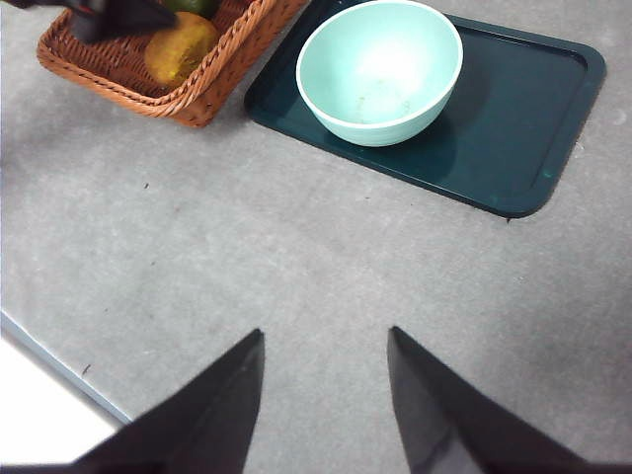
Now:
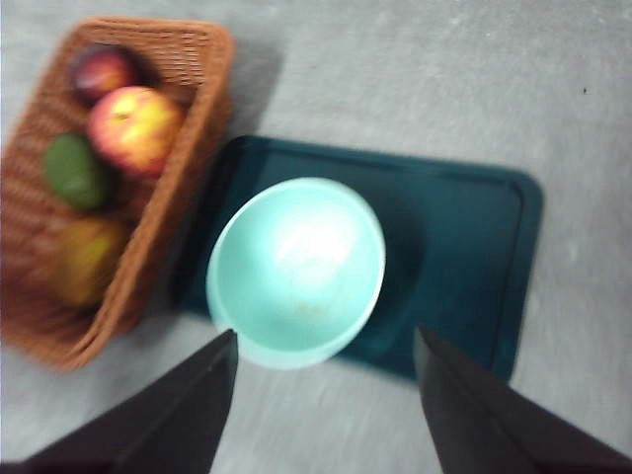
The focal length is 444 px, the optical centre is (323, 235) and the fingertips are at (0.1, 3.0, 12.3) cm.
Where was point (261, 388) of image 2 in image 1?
[312, 185]
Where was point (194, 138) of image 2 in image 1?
out of view
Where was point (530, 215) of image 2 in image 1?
[590, 81]
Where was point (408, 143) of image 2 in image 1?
[489, 17]
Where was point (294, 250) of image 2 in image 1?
[371, 69]
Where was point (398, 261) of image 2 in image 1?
[461, 101]
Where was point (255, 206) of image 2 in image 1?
[348, 16]
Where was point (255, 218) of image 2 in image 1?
[343, 31]
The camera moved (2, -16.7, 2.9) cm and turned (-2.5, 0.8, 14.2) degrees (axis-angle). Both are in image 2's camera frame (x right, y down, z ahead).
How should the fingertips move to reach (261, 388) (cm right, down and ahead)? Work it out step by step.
Match in image 1: (312, 185)
Lens distortion: small
With the camera's turn undone = (312, 185) rotated by (2.5, -0.8, -14.2) degrees = (291, 170)
Parallax in y = 170 − 388 = -218 px
Pixels from centre = 170 − 235 = -65 px
Depth = (focal length × move down − pixels from centre × move ahead) ÷ parallax = (444 × (-16.7) − (-65) × 2.9) ÷ (-218) = (-7414.8 − (-188.5)) ÷ (-218) = -7226.3 ÷ (-218) = 33.1 cm
Right of the camera = (x − centre x) × depth ÷ focal length = (261 − 323) × 33.1 ÷ 444 = -4.6 cm
Down from the camera = (y − centre y) × depth ÷ focal length = (388 − 235) × 33.1 ÷ 444 = 11.4 cm
Offset = (right, down, depth) − fingertips = (-4.6, 11.4, 33.1) − (0.1, 3.0, 12.3) = (-4.7, 8.4, 20.8) cm
If I closed now, would that point be between the fingertips? no
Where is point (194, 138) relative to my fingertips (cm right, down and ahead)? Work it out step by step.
Match in image 1: out of view, so can't triangulate
Depth by eye ≈ 34.6 cm
Right of the camera = (x − centre x) × depth ÷ focal length = (194 − 323) × 34.6 ÷ 444 = -10.1 cm
Down from the camera = (y − centre y) × depth ÷ focal length = (138 − 235) × 34.6 ÷ 444 = -7.6 cm
Offset = (right, down, depth) − fingertips = (-10.1, -7.6, 34.6) − (0.1, 3.0, 12.3) = (-10.2, -10.6, 22.3) cm
If I closed now, would that point be between the fingertips? no
